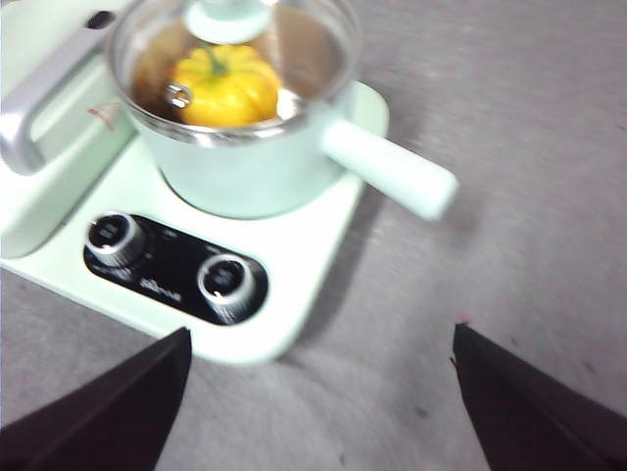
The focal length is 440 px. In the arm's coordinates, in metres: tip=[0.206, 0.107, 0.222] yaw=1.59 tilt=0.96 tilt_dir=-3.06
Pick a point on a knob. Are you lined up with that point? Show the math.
Knob: at (116, 239)
Where the gripper would land if lowered vertically: (344, 451)
Offset right in the image ~ -0.143 m
Offset up in the image ~ 0.112 m
Image right, in the arm's axes = (cos(yaw), sin(yaw)) = (cos(1.59), sin(1.59)) = (-0.019, 1.000)
Image up, in the arm's axes = (-sin(yaw), cos(yaw)) = (-1.000, -0.019)
Move = offset right * image right + offset up * image up = -0.143 * (-0.019, 1.000) + 0.112 * (-1.000, -0.019) = (-0.109, -0.145) m
New position = tip + move = (0.206, 0.107) + (-0.109, -0.145) = (0.097, -0.038) m
Length of the move = sqrt((-0.109)**2 + (-0.145)**2) = 0.181 m
Lined up (within 0.02 m)? 0.181 >= 0.02, so no
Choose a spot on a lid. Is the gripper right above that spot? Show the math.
Lid: at (199, 66)
Where the gripper would land if lowered vertically: (344, 451)
Offset right in the image ~ -0.097 m
Offset up in the image ~ 0.236 m
Image right, in the arm's axes = (cos(yaw), sin(yaw)) = (cos(1.59), sin(1.59)) = (-0.019, 1.000)
Image up, in the arm's axes = (-sin(yaw), cos(yaw)) = (-1.000, -0.019)
Move = offset right * image right + offset up * image up = -0.097 * (-0.019, 1.000) + 0.236 * (-1.000, -0.019) = (-0.234, -0.101) m
New position = tip + move = (0.206, 0.107) + (-0.234, -0.101) = (-0.028, 0.006) m
Length of the move = sqrt((-0.234)**2 + (-0.101)**2) = 0.255 m
Lined up (within 0.02 m)? 0.255 >= 0.02, so no
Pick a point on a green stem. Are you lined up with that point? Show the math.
Green stem: at (218, 69)
Where the gripper would land if lowered vertically: (344, 451)
Offset right in the image ~ -0.083 m
Offset up in the image ~ 0.232 m
Image right, in the arm's axes = (cos(yaw), sin(yaw)) = (cos(1.59), sin(1.59)) = (-0.019, 1.000)
Image up, in the arm's axes = (-sin(yaw), cos(yaw)) = (-1.000, -0.019)
Move = offset right * image right + offset up * image up = -0.083 * (-0.019, 1.000) + 0.232 * (-1.000, -0.019) = (-0.230, -0.087) m
New position = tip + move = (0.206, 0.107) + (-0.230, -0.087) = (-0.024, 0.020) m
Length of the move = sqrt((-0.230)**2 + (-0.087)**2) = 0.246 m
Lined up (within 0.02 m)? 0.246 >= 0.02, so no
